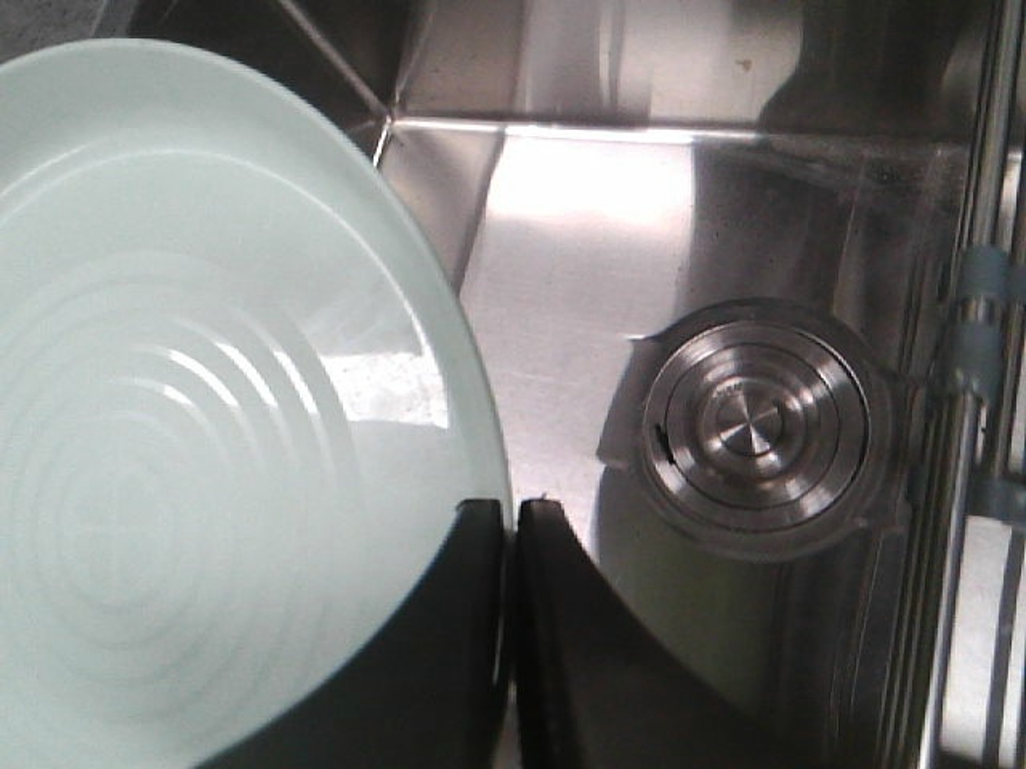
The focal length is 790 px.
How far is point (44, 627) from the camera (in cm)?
17.2
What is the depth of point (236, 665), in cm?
15.9
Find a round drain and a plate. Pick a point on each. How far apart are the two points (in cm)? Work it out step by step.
Round drain: at (757, 433), depth ≈ 42.6 cm
Plate: at (250, 428), depth ≈ 16.3 cm
Difference in the image plane ≈ 18.5 cm
Depth difference = 42.6 - 16.3 = 26.3 cm
Distance = √(difference in the image plane² + depth difference²) = √(18.5² + 26.3²) = 32.2 cm
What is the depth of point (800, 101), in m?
0.421
